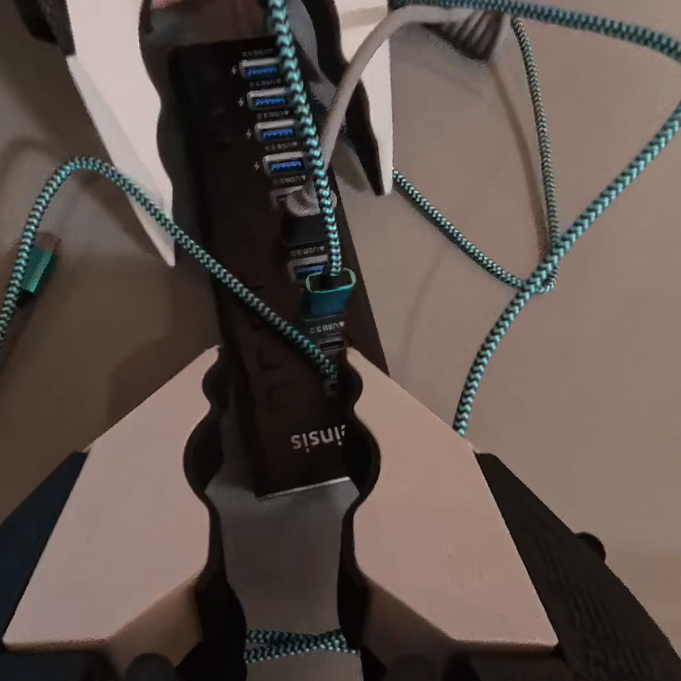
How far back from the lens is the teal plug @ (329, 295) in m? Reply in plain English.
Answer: About 0.15 m from the camera.
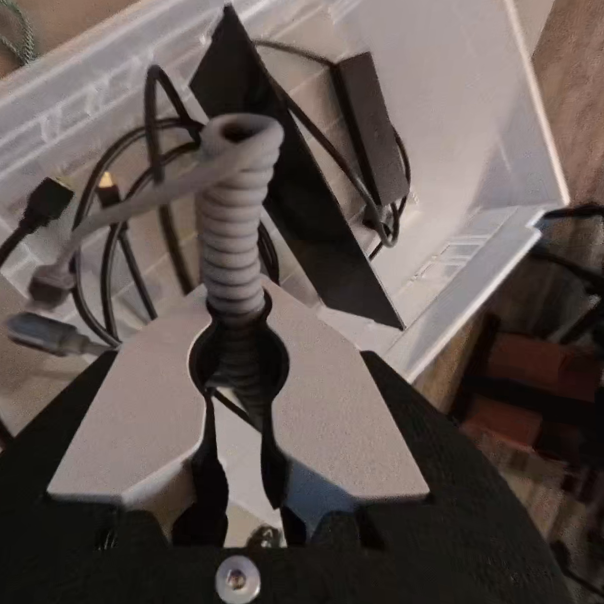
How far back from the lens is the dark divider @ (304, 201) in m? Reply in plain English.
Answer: About 0.23 m from the camera.
